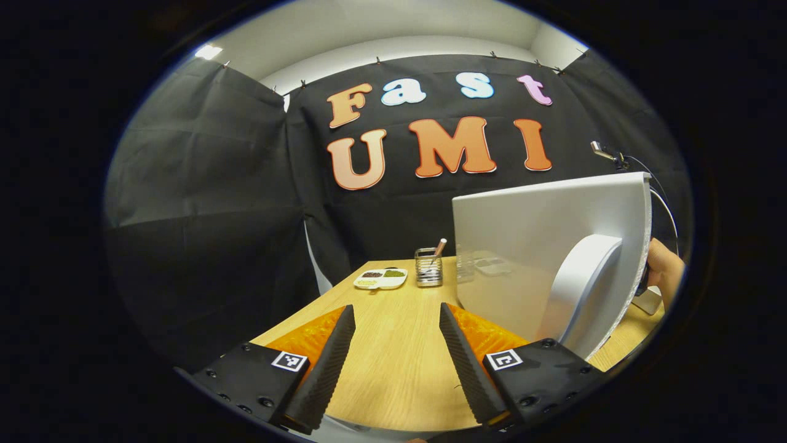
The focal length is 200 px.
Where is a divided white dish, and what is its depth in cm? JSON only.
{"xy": [381, 278], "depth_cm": 60.9}
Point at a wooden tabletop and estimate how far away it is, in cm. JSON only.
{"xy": [394, 368], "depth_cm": 20.9}
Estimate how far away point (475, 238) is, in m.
0.309
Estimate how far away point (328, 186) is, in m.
0.977
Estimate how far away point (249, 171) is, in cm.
68.0
